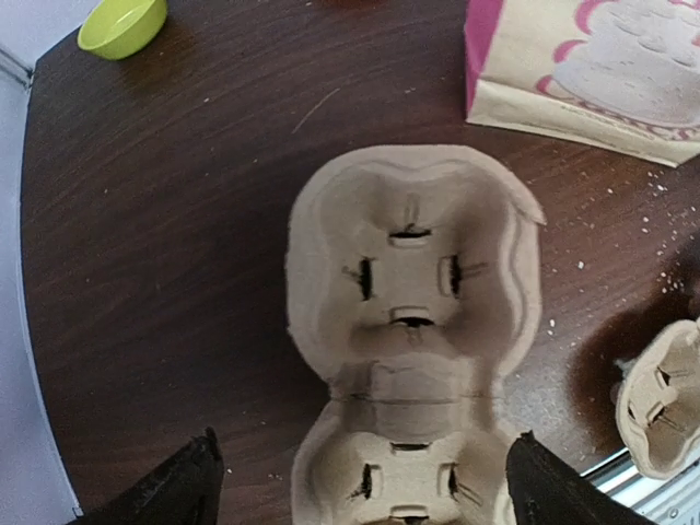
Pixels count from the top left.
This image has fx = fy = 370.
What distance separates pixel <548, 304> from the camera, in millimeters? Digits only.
242
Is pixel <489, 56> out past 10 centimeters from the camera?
yes
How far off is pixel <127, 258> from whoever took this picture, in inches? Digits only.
10.9
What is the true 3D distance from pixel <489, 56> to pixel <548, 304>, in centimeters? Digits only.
17.3
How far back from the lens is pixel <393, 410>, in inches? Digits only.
5.4
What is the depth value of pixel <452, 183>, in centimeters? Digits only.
15.6
